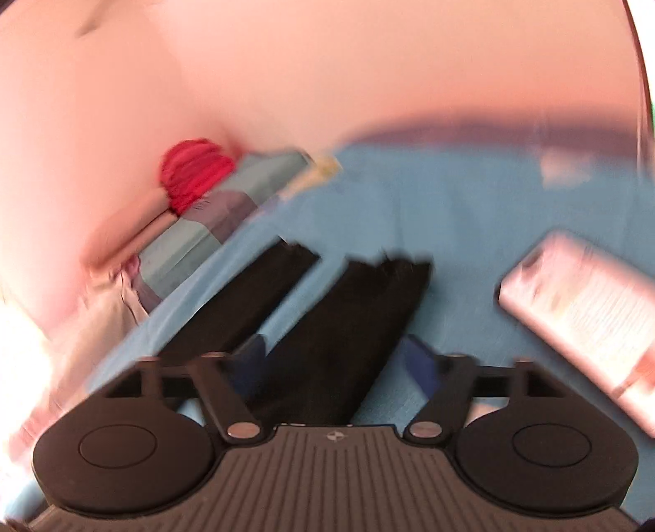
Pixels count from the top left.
Estimate depth: the spot at column 525, row 77.
A. 9 inches
B. 19 inches
C. 13 inches
Answer: C. 13 inches
Is the camera more than 5.1 inches away from the sheet at pixel column 452, row 211?
A. No
B. Yes
Answer: B. Yes
Which lies at a shorter distance from the camera: the pink-and-white pack at pixel column 588, row 319 or the spot at column 81, row 287?
A. the spot at column 81, row 287
B. the pink-and-white pack at pixel column 588, row 319
Answer: B. the pink-and-white pack at pixel column 588, row 319
What's the depth of the spot at column 200, row 252 in this frame?
A. 34 inches
B. 17 inches
Answer: A. 34 inches
Quick one: depth of the spot at column 324, row 175?
A. 11 inches
B. 19 inches
Answer: B. 19 inches
